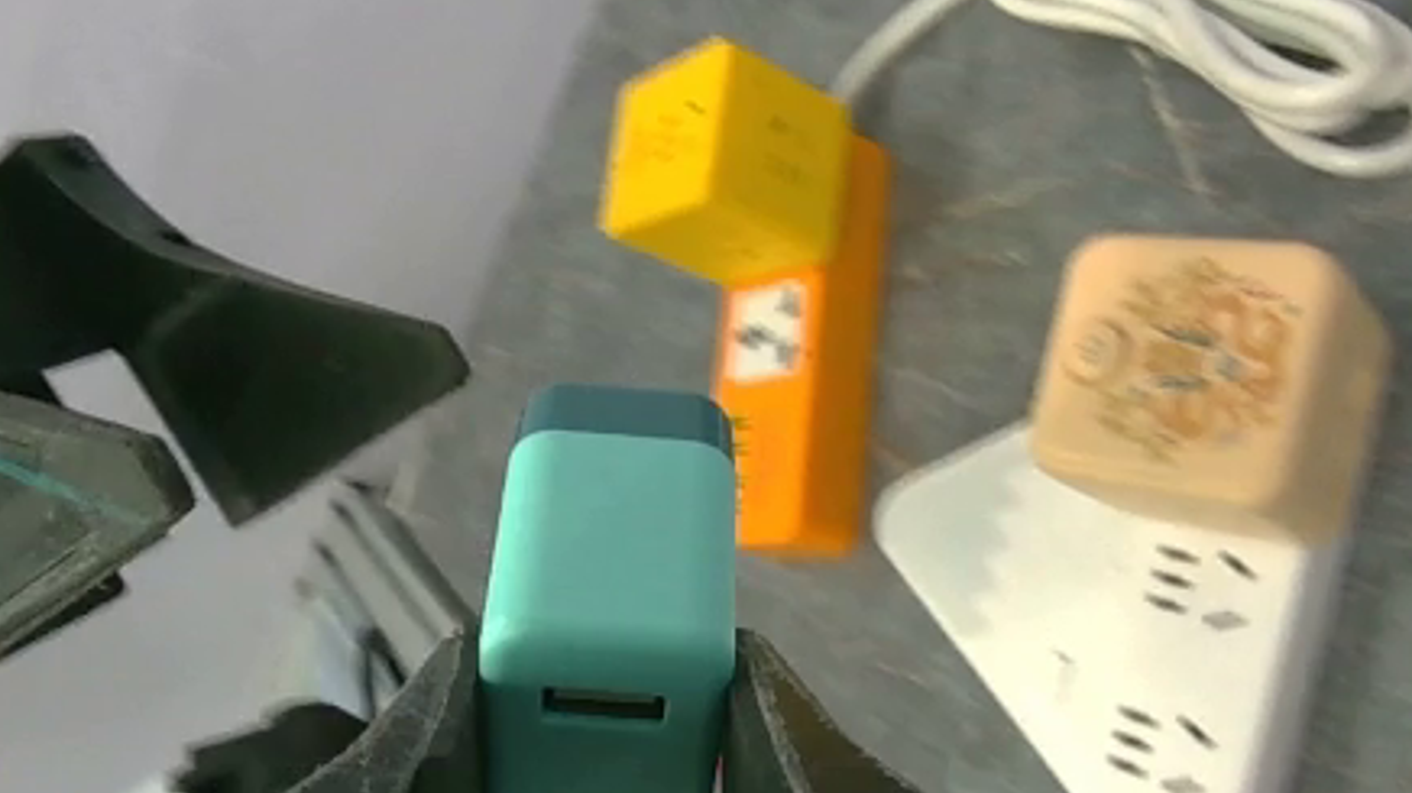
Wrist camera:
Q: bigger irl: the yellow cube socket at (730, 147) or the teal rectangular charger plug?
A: The yellow cube socket.
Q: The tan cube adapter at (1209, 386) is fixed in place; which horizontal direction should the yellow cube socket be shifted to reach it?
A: Right.
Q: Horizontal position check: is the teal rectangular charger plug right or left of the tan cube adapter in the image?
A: Left.
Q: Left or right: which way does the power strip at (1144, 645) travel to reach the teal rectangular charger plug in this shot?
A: Left.
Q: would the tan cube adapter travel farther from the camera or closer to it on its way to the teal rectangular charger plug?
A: Closer.
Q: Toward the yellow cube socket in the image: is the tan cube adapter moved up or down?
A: Up.
